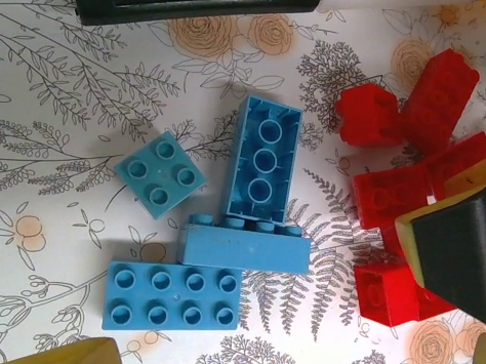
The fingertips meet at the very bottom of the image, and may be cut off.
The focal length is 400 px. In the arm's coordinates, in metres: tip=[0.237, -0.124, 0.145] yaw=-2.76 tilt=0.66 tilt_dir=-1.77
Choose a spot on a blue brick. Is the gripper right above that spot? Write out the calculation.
Blue brick: at (159, 172)
Spot straight below the gripper: (206, 295)
Error right in the picture ≈ -0.023 m
Error up in the picture ≈ 0.060 m
Picture right, in the arm's axes = (cos(yaw), sin(yaw)) = (cos(-2.76), sin(-2.76)) = (-0.928, -0.372)
Picture up, in the arm's axes = (-sin(yaw), cos(yaw)) = (0.372, -0.928)
Move = error right * picture right + error up * picture up = -0.023 * (-0.928, -0.372) + 0.060 * (0.372, -0.928) = (0.044, -0.047) m
New position = tip + move = (0.237, -0.124) + (0.044, -0.047) = (0.281, -0.171) m
Length of the move = sqrt(0.044^2 + (-0.047)^2) = 0.064 m
Lined up (within 0.02 m)? 0.064 >= 0.02, so no
